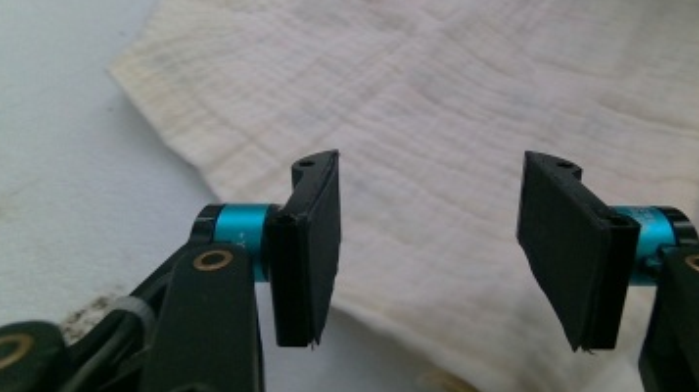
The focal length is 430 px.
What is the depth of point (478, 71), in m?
0.21
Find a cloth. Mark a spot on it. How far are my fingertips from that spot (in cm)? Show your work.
Where the fingertips would meet: pixel (426, 192), depth ≈ 11.4 cm
Cloth: pixel (433, 51), depth ≈ 22.3 cm
Ahead = object depth - fingertip depth = 22.3 - 11.4 = 10.9 cm
Right of the fingertips ≈ 1.3 cm
Down from the fingertips ≈ -6.7 cm
Straight-line distance = sqrt(ahead^2 + right^2 + down^2) = sqrt(10.9^2 + 1.3^2 + (-6.7)^2) = 12.9 cm
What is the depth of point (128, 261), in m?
0.15
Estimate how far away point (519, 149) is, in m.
0.18
